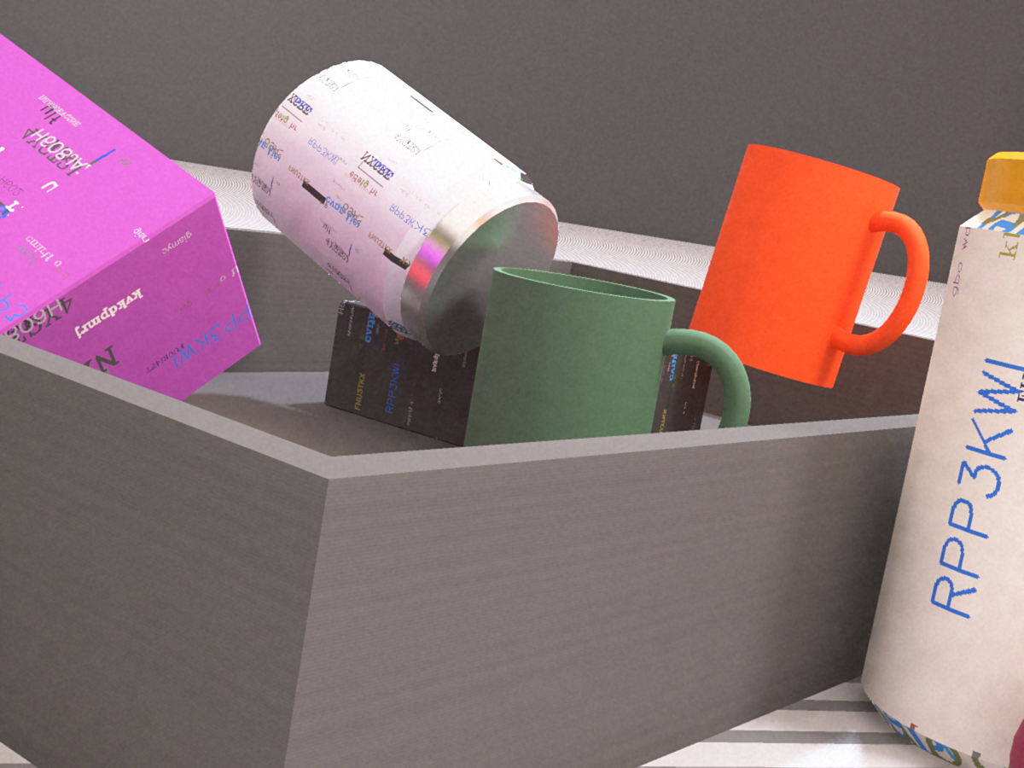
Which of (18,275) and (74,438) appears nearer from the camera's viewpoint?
(74,438)

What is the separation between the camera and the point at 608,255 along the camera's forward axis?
2659 millimetres

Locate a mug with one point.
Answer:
(582,360)

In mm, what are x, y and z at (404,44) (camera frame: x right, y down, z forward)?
(-299, -946, 3926)

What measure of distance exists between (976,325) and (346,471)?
18.9cm

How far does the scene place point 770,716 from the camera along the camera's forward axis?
14.37 inches

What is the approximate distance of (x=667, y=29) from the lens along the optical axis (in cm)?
418.6

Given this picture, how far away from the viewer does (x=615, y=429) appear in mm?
531

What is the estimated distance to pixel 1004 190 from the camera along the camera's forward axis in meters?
0.349

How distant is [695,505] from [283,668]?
117 millimetres

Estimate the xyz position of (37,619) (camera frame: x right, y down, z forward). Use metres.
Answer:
(-0.091, 0.045, 0.269)

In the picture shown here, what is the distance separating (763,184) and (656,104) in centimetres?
362.6

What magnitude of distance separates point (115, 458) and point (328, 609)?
0.055 metres

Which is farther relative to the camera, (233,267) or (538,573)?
(233,267)

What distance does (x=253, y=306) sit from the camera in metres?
0.714

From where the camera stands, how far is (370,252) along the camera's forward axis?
1.862 feet

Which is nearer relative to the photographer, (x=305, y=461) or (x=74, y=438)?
(x=305, y=461)

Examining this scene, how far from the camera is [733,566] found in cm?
33.2
